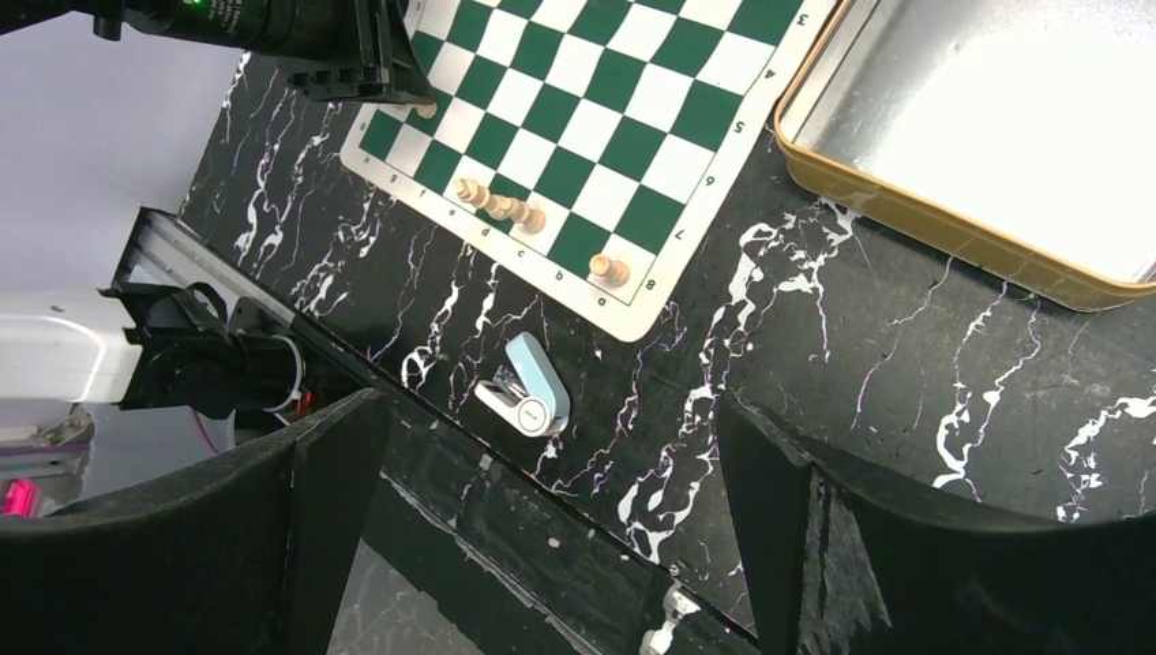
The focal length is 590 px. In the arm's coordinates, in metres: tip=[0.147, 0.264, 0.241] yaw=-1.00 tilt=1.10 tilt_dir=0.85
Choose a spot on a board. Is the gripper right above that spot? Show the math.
Board: pixel (608, 96)
Going straight down, the gripper lands at: (742, 415)
Offset right in the image ≈ -0.079 m
Offset up in the image ≈ 0.219 m
Image right, in the arm's axes = (cos(yaw), sin(yaw)) = (cos(-1.00), sin(-1.00)) = (0.540, -0.841)
Image up, in the arm's axes = (-sin(yaw), cos(yaw)) = (0.841, 0.540)
Move = offset right × image right + offset up × image up = -0.079 × (0.540, -0.841) + 0.219 × (0.841, 0.540) = (0.142, 0.185) m
Goal = tip + move = (0.147, 0.264) + (0.142, 0.185) = (0.289, 0.449) m
Length of the move = √(0.142² + 0.185²) = 0.233 m
Lined up (within 0.02 m)? 0.233 ≥ 0.02, so no
